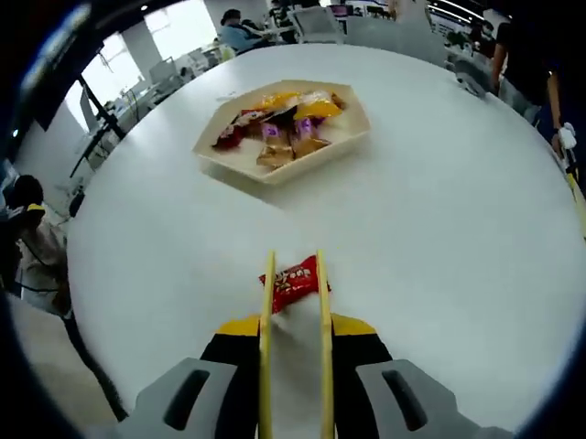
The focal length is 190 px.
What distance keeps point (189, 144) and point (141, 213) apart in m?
0.132

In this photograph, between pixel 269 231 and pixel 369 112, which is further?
pixel 369 112

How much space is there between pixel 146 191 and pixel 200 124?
15.3 cm

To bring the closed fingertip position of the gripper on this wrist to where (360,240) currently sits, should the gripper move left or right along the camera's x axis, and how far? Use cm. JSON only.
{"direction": "right", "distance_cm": 3.8}

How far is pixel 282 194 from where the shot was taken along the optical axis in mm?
176

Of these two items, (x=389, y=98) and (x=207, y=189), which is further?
(x=389, y=98)

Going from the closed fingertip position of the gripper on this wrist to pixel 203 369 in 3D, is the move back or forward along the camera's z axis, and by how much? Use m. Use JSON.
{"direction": "back", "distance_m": 0.079}

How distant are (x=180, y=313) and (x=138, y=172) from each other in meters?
0.292

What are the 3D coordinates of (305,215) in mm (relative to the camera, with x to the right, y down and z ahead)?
(7, -9, 162)

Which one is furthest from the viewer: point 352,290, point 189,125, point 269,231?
point 189,125

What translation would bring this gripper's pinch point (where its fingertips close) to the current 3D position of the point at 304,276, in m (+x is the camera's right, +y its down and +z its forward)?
(-0.006, -0.019, 0.006)

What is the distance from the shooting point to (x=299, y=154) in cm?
16.8

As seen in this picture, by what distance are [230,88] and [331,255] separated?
0.454 m

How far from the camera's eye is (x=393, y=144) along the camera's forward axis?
18.7 centimetres

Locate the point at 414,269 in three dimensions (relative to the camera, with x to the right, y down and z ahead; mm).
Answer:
(89, 33, 125)

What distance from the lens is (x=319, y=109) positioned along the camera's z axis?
0.181 meters

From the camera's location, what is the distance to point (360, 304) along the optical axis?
0.122 metres

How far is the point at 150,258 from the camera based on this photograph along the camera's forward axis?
0.553 feet

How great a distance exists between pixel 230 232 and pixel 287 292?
76 millimetres

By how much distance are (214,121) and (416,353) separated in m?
0.328

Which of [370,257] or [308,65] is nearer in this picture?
[370,257]

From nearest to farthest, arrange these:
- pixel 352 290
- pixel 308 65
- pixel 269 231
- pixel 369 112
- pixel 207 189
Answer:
pixel 352 290 → pixel 269 231 → pixel 207 189 → pixel 369 112 → pixel 308 65

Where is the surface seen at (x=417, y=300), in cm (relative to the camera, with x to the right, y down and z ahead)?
(8.9, 5.5, 11.4)

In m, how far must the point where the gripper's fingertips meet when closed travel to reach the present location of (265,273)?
0.043

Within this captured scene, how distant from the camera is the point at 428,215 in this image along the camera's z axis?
142 mm

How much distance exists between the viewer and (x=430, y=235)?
0.439ft

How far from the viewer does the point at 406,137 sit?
0.191 metres
